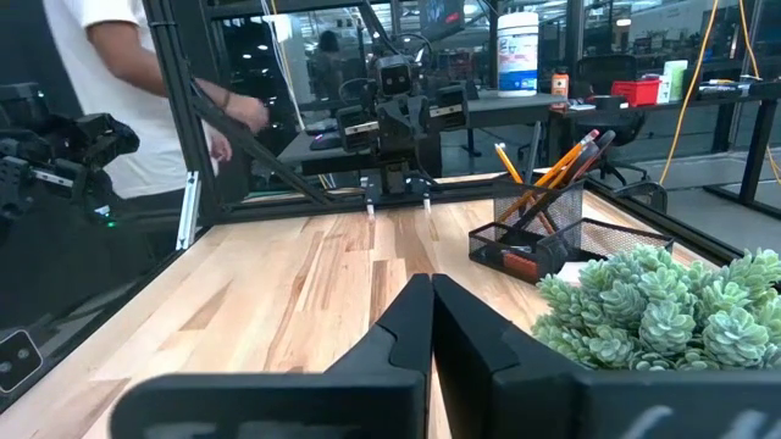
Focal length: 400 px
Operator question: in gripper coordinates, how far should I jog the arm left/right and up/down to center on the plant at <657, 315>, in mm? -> It's 107 mm right and 46 mm down in the gripper's frame.
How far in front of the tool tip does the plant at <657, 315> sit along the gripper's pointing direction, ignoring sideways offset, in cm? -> Around 5.7 cm forward.
